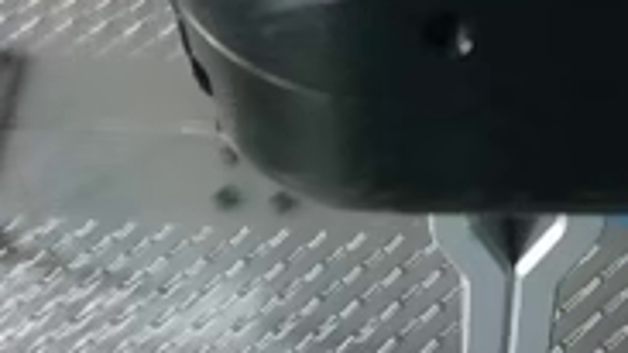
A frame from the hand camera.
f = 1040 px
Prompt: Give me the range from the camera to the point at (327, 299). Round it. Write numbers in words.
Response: Fifty-two centimetres

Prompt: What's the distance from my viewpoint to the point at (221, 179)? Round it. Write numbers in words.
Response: Fifty-seven centimetres

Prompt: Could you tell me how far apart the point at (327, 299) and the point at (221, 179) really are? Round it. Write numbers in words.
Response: Ten centimetres

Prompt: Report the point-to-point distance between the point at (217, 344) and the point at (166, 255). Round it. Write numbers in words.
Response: Six centimetres

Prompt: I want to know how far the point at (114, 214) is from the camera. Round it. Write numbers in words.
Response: Fifty-six centimetres

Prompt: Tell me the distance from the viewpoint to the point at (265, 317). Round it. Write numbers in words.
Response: Fifty-two centimetres

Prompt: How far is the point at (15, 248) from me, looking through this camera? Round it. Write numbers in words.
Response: Fifty-six centimetres

